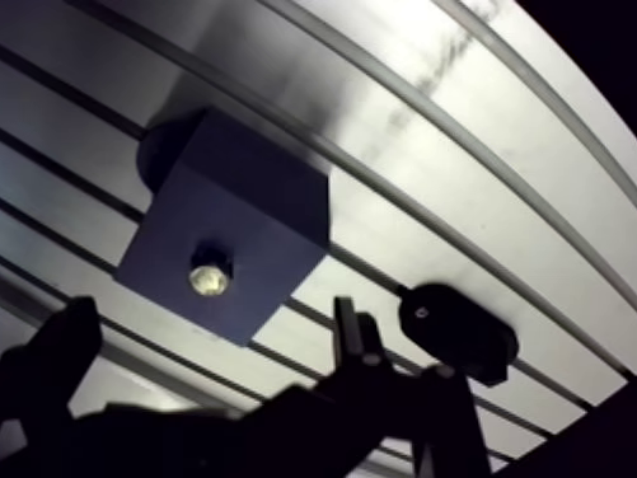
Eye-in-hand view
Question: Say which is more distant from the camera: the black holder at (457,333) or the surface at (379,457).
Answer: the surface at (379,457)

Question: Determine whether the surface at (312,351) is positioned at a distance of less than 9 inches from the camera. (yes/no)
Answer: no

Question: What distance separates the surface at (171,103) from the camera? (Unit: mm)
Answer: around 242 millimetres

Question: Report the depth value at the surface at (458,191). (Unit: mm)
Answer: around 267 millimetres

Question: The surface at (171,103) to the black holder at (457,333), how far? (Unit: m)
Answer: around 0.223 metres

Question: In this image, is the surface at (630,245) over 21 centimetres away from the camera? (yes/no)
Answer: yes

